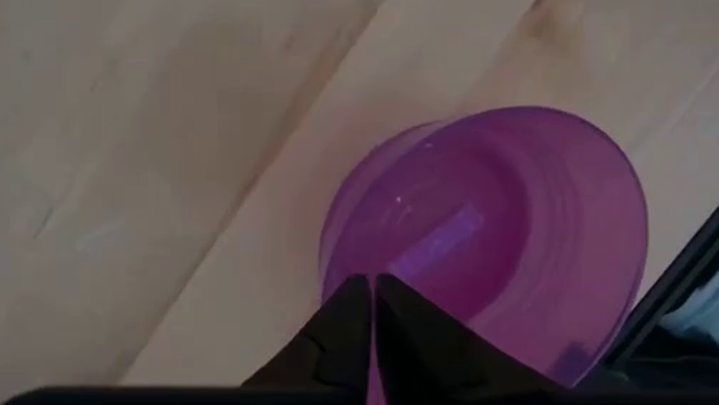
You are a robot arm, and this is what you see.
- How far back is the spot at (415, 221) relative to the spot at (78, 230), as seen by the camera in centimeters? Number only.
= 3.0
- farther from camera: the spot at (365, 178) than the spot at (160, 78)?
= Yes
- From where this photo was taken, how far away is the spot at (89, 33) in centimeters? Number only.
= 13.9
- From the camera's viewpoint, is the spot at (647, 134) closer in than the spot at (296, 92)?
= No
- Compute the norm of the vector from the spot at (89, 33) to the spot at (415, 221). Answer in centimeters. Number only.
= 12.8
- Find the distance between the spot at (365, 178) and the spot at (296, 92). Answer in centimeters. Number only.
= 4.1
